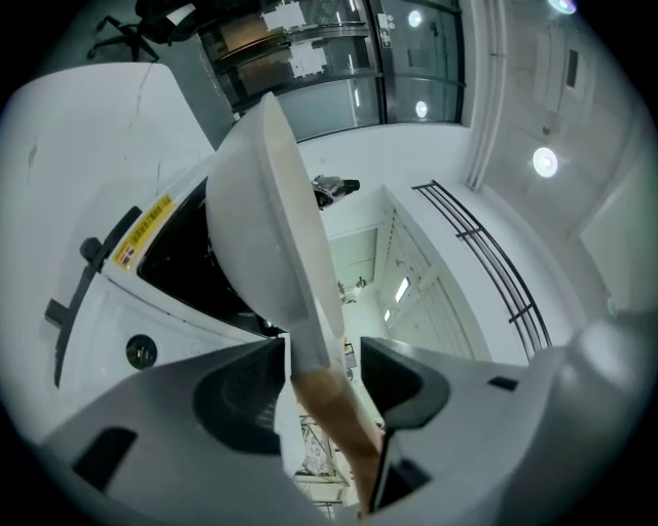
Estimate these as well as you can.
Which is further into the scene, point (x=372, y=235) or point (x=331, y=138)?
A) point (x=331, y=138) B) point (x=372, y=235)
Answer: B) point (x=372, y=235)
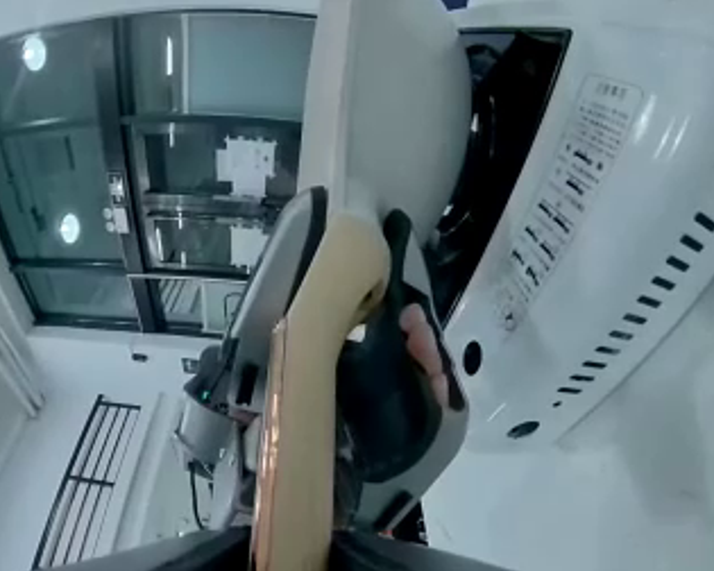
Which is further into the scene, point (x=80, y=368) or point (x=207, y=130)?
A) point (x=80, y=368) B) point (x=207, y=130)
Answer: A) point (x=80, y=368)
